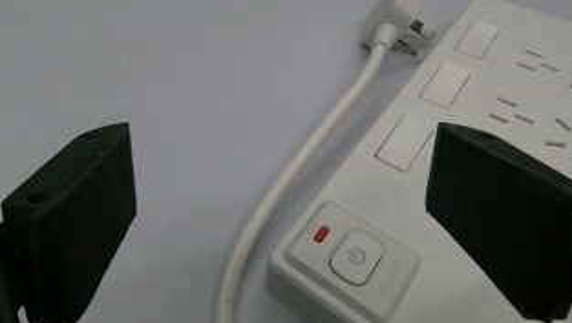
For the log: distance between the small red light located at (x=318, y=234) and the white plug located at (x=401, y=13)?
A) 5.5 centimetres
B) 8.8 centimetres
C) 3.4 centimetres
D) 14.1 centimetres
D) 14.1 centimetres
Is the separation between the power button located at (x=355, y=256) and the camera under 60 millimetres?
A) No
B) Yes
A) No
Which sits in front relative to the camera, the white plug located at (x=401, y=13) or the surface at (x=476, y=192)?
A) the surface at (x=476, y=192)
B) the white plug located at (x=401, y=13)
A) the surface at (x=476, y=192)
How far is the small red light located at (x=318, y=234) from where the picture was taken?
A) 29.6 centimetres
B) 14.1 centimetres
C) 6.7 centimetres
B) 14.1 centimetres
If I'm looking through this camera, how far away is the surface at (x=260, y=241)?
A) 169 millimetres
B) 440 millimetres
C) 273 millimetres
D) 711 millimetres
A) 169 millimetres
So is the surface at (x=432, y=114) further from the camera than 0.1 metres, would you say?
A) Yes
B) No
A) Yes
